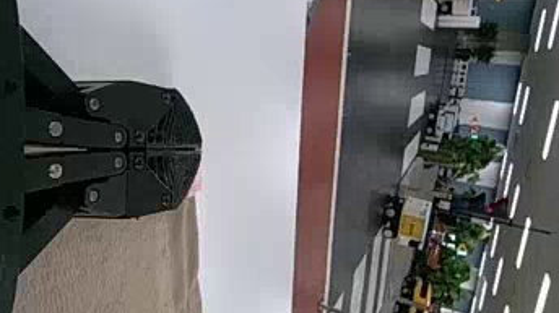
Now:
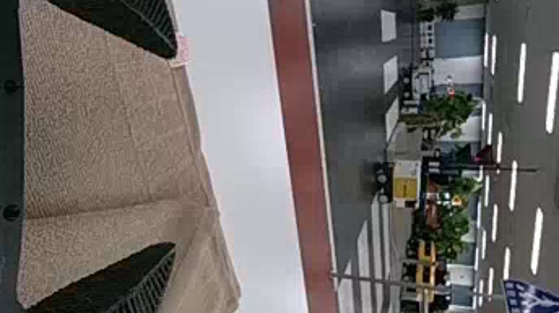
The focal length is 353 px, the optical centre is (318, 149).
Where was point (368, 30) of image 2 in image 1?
[401, 62]
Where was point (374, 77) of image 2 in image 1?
[400, 108]
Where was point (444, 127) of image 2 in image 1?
[462, 169]
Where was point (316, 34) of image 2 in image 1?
[349, 61]
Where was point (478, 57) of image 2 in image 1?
[508, 104]
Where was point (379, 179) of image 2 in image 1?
[387, 212]
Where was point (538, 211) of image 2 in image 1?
[546, 277]
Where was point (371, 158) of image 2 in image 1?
[383, 189]
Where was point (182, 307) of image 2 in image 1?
out of view
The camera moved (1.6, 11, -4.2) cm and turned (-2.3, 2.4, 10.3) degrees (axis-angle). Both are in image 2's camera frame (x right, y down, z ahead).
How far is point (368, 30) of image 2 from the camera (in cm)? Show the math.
In image 1: (401, 62)
Lens distortion: small
Without the rotation = (401, 62) rotated by (2.3, -2.4, -10.3) degrees = (368, 35)
Parallax in y = 35 − 30 = 5 px, too small to triangulate
Depth ≈ 511.9 cm
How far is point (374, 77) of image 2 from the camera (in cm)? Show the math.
In image 1: (400, 108)
Lens distortion: small
Without the rotation = (400, 108) rotated by (2.3, -2.4, -10.3) degrees = (375, 81)
Parallax in y = 81 − 77 = 4 px, too small to triangulate
Depth ≈ 566.7 cm
